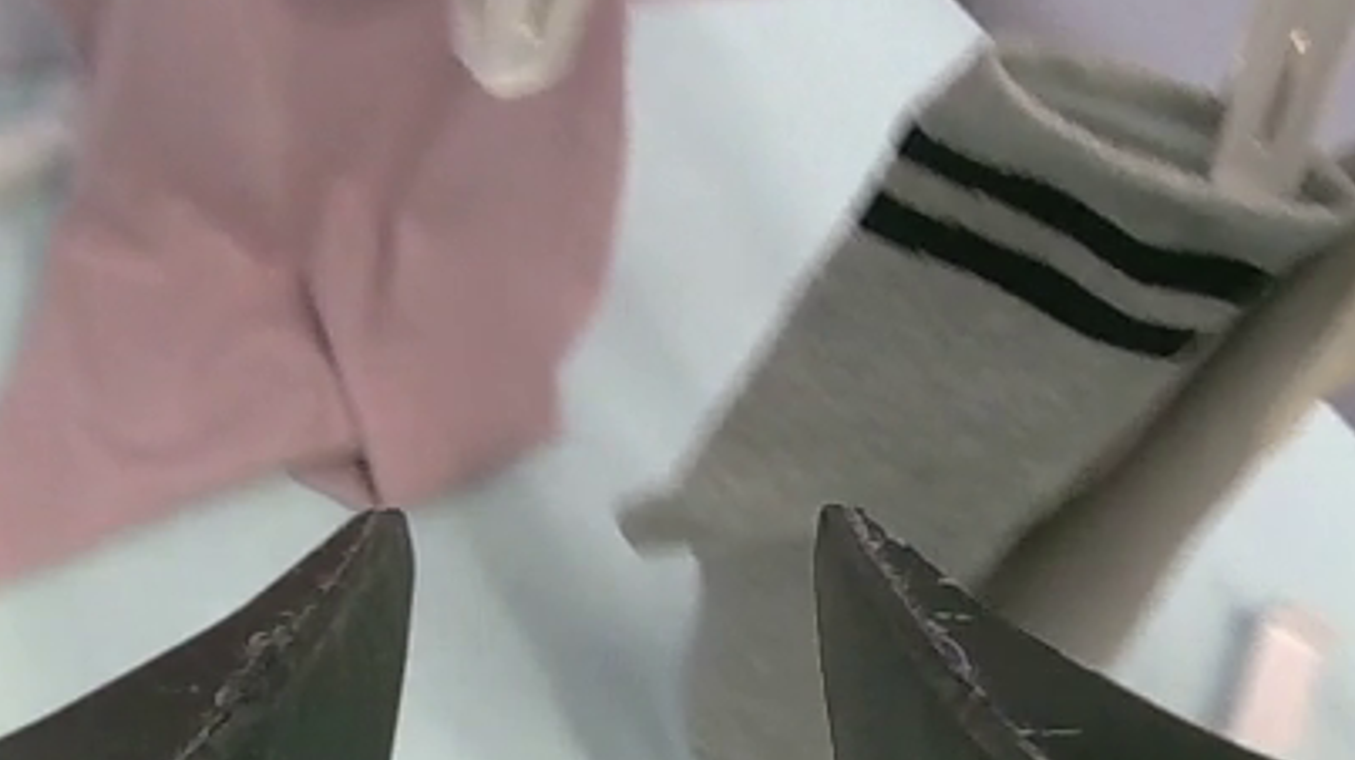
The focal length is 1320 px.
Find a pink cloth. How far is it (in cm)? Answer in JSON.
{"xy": [327, 260], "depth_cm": 56.2}
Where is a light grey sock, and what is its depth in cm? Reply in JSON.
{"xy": [1043, 260], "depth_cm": 25.4}
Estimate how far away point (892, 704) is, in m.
0.109
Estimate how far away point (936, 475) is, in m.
0.304
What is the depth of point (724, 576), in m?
0.369
